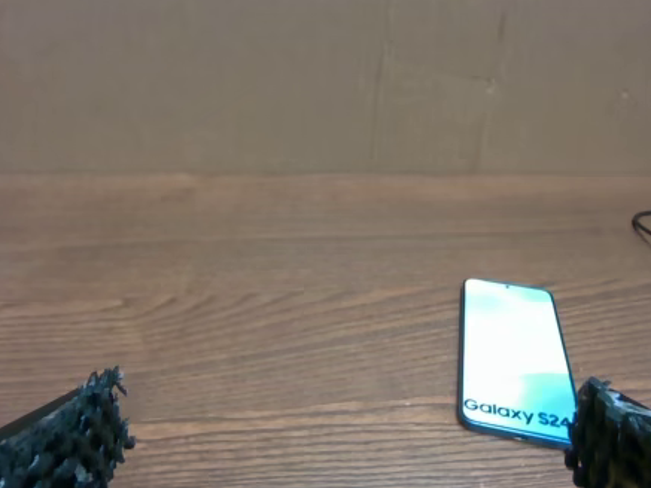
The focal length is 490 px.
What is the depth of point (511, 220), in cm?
53.8
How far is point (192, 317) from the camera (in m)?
0.364
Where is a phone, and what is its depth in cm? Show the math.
Location: (516, 380)
Endpoints: (459, 361), (567, 365)
Size in the image = √((567 − 459)² + (365 − 361)²) = 108 px
Physical size ≈ 7.5 cm
Depth = focal length × physical size / size in the image = 490 × 7.5 / 108 = 34.0 cm
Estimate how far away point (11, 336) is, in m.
0.333
